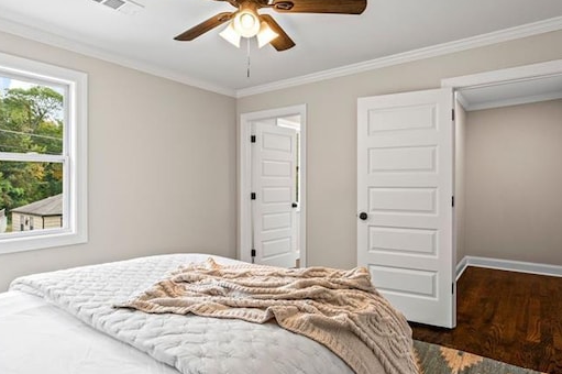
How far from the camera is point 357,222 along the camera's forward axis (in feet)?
11.5

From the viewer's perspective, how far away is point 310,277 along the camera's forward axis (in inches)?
66.8

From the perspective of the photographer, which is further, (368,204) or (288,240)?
(288,240)

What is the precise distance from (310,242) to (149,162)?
1868 mm

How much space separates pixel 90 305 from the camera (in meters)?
1.37

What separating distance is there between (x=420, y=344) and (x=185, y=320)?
7.05 feet

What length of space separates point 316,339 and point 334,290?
1.25 feet

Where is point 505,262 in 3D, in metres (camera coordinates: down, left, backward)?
(1.10, -3.28, -5.18)

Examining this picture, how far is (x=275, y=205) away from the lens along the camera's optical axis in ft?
15.8

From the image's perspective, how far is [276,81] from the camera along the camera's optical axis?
13.5ft

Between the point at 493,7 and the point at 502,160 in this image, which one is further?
the point at 502,160

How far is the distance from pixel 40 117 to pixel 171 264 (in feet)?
5.98

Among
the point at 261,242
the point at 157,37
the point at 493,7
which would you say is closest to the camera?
the point at 493,7

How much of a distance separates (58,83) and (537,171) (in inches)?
228

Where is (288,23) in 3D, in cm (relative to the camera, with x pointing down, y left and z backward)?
(-122, -6, -269)

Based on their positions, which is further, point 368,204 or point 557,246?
point 557,246

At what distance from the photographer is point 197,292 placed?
1.51 meters

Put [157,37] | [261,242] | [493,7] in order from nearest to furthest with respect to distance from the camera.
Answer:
[493,7]
[157,37]
[261,242]

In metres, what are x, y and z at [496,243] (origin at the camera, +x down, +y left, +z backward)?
(0.84, -3.21, -5.28)

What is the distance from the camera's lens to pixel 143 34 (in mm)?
2877

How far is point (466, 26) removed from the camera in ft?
8.89

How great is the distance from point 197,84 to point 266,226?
6.33 ft

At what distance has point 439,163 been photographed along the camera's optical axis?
9.97 feet
